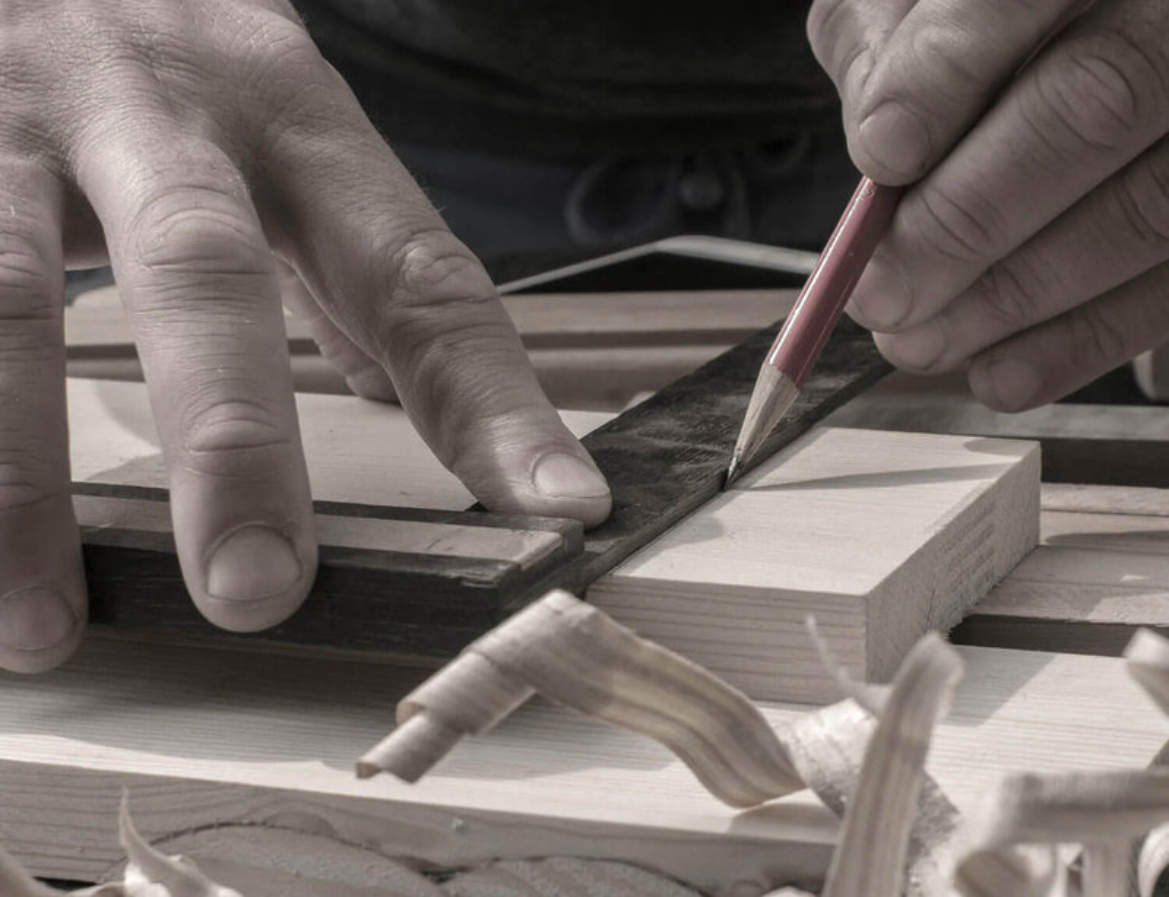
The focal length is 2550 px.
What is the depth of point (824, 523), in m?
0.408
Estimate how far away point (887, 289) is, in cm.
48.2
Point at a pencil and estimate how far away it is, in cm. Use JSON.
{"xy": [814, 316], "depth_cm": 45.7}
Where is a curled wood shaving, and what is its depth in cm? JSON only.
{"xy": [599, 693], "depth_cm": 33.8}
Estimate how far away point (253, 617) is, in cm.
37.3
